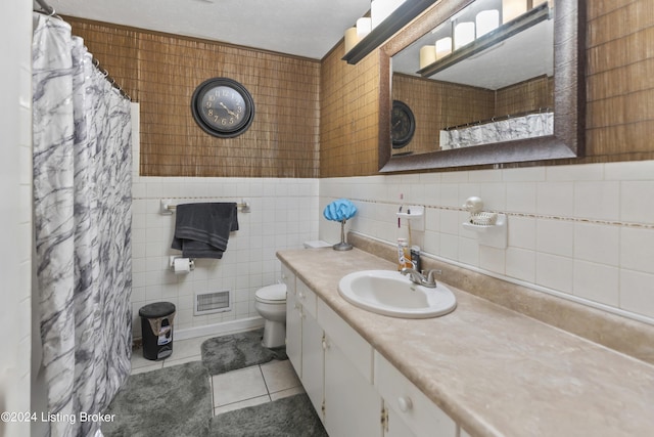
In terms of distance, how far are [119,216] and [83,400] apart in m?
1.03

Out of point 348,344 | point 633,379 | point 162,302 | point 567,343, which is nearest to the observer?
point 633,379

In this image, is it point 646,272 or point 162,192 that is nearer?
point 646,272

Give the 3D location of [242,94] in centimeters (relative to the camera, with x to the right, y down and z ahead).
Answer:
(-71, -104, 264)

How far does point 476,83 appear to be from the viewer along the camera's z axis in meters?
1.34

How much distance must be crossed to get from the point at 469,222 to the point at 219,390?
172 centimetres

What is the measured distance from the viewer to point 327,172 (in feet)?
9.19

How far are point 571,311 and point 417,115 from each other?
1133 millimetres

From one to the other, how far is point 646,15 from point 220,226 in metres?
2.49

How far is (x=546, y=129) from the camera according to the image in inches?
41.4

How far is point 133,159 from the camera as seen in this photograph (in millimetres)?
2373

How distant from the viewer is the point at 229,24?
2.29 metres

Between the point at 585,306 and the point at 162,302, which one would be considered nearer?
the point at 585,306

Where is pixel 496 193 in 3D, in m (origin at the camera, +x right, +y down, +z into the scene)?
(0.66, -0.10, 1.23)

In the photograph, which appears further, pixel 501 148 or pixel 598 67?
pixel 501 148

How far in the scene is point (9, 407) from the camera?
1.90 feet

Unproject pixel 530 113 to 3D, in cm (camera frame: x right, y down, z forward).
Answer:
(72, -37, 111)

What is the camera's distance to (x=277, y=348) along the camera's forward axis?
2.38 m

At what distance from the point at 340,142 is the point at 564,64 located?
66.2 inches

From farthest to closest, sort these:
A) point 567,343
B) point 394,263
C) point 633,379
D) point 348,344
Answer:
point 394,263, point 348,344, point 567,343, point 633,379

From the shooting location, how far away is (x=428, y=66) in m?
1.60

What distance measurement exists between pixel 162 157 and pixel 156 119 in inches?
11.3

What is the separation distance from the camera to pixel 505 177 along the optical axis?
119 cm
